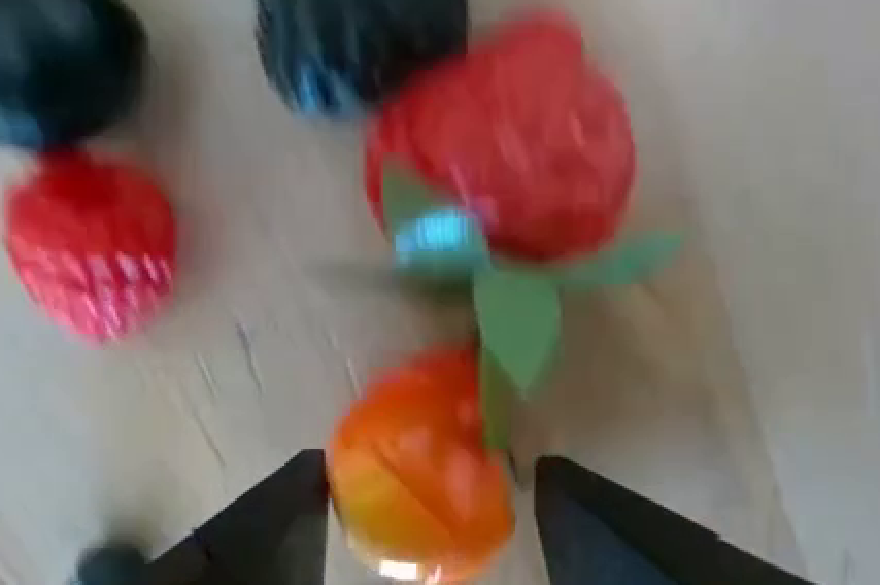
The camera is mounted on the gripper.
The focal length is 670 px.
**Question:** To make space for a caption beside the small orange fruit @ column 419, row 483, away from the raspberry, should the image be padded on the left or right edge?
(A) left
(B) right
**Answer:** (B)

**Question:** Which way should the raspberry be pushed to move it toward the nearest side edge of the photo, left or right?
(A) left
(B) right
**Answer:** (A)

